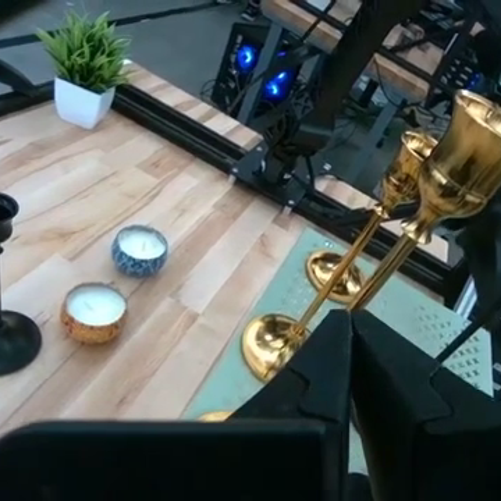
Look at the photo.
Would the small blue tealight cup turn out too wide for fingers spreading to 10 centimeters?
A) Yes
B) No
B) No
left or right: which way must the small blue tealight cup shift to be centred horizontally in the frame?
A) left
B) right
B) right
